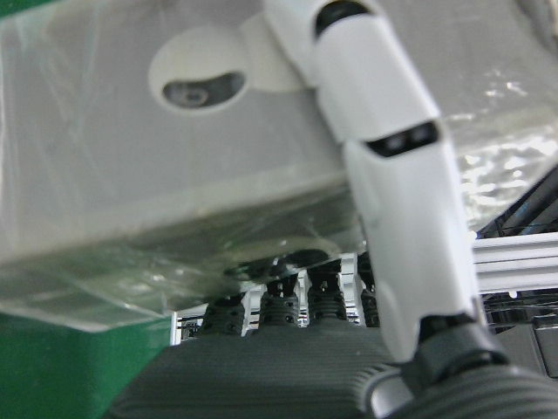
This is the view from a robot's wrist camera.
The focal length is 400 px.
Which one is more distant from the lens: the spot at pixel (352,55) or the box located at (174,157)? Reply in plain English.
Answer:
My answer is the box located at (174,157).
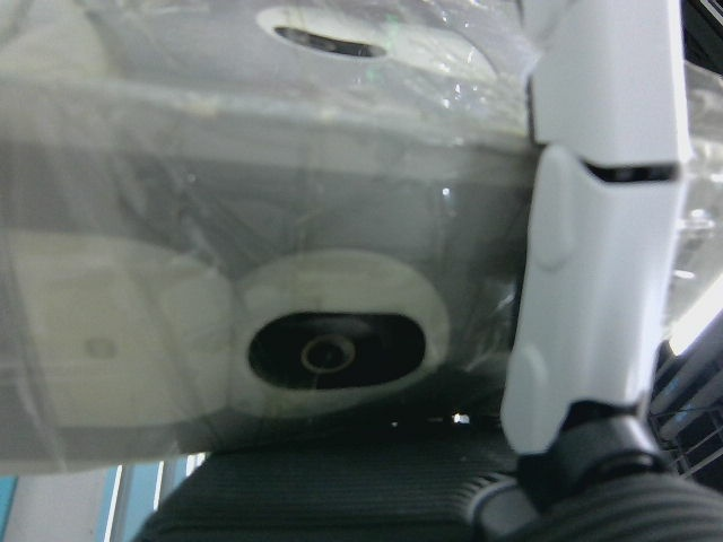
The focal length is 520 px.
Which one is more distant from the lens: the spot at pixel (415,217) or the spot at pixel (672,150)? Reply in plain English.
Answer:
My answer is the spot at pixel (415,217).
